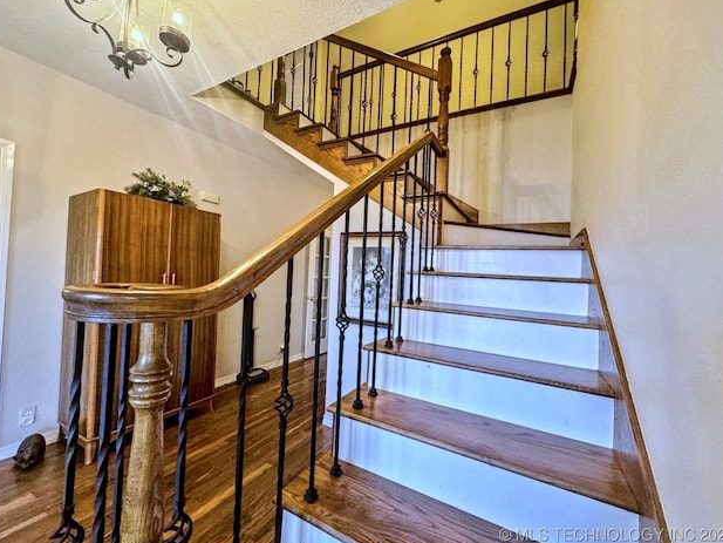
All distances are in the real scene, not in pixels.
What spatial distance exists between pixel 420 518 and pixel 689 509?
0.63 m

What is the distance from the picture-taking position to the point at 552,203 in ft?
9.75

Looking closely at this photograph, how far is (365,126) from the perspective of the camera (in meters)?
4.11

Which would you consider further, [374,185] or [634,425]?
[374,185]

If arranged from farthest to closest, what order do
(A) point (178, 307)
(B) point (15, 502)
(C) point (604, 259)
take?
(B) point (15, 502) > (C) point (604, 259) > (A) point (178, 307)

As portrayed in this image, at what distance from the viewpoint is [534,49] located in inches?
132

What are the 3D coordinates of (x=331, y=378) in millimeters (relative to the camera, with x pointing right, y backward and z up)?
(-242, -2592, -851)

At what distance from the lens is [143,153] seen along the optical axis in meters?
2.73

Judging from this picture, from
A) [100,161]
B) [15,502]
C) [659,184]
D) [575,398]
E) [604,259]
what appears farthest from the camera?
[100,161]

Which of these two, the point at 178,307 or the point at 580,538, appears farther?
the point at 580,538

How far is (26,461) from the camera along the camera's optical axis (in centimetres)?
197

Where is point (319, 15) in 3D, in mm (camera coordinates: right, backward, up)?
(-212, -1623, 1290)

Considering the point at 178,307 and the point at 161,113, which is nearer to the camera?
the point at 178,307

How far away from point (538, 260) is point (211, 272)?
251 centimetres

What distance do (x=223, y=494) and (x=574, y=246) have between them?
8.11ft

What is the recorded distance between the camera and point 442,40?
262 centimetres

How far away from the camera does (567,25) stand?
3.15 m

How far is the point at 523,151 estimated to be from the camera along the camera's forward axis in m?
3.13

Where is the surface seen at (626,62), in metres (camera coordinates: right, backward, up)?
(0.89, -1.07, 0.70)

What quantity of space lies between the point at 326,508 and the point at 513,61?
14.0 feet

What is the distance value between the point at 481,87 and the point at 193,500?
4433mm

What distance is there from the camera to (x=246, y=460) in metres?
2.10

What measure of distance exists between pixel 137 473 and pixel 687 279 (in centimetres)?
108
